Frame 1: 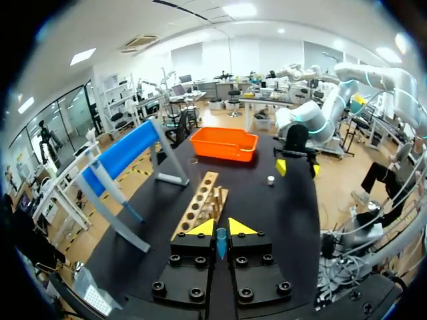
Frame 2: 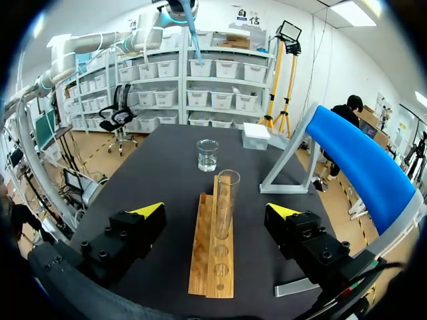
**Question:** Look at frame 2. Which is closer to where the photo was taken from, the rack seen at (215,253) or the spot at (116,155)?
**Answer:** The rack seen at (215,253) is in front.

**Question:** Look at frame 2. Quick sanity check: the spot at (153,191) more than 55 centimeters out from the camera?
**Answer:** no

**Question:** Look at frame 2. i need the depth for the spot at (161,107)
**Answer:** Its depth is about 182.1 centimeters.

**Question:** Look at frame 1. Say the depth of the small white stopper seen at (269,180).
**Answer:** Looks like 48.4 centimeters.

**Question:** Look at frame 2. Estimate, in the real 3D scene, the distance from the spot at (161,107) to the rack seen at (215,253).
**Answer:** About 201.0 centimeters apart.

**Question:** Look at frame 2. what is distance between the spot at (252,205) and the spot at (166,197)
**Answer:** Just about 22.3 centimeters.

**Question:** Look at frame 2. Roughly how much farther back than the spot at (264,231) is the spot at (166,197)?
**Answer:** Roughly 6.8 centimeters farther from the camera.

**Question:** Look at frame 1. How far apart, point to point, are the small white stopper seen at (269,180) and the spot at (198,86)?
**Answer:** ~553.5 centimeters

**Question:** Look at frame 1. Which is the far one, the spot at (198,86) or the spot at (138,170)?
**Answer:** The more distant is the spot at (198,86).

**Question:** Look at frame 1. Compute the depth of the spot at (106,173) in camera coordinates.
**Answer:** Around 23.1 centimeters.

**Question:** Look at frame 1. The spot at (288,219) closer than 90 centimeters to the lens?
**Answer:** yes

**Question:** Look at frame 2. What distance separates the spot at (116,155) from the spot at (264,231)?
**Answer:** That's roughly 210.9 centimeters.

